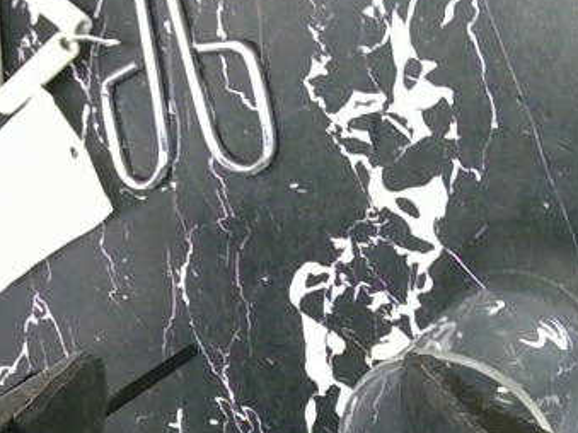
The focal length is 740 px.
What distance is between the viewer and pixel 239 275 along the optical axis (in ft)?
0.940

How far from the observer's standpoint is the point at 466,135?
233 millimetres

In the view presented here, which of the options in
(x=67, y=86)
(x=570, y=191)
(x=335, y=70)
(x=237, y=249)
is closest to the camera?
(x=570, y=191)

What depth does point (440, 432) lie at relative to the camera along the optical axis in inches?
4.21

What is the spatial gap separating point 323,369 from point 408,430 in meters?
0.142

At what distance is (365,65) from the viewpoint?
245mm

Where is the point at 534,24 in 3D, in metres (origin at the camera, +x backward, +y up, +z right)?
(-0.218, 0.055, 0.071)

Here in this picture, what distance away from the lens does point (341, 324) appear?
268 mm

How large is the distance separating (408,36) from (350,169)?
0.155ft

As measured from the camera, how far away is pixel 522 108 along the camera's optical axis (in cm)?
22.4

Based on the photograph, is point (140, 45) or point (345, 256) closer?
point (345, 256)

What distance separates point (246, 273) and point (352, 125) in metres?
0.073

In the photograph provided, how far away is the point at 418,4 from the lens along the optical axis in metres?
0.233

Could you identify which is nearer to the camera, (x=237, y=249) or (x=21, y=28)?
(x=237, y=249)

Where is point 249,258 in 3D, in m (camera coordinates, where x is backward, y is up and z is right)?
(-0.282, -0.016, -0.015)

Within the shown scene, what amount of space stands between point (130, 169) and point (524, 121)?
156 millimetres

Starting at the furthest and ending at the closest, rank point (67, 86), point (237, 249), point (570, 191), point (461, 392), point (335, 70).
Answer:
point (67, 86)
point (237, 249)
point (335, 70)
point (570, 191)
point (461, 392)

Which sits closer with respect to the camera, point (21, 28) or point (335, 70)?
point (335, 70)

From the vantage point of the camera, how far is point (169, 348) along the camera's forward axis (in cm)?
31.3

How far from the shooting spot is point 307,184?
26.4cm

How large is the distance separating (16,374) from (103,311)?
7.8 cm

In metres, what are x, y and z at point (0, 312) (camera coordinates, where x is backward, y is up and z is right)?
(-0.363, -0.048, -0.143)

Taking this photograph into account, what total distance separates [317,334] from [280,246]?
3.6 centimetres
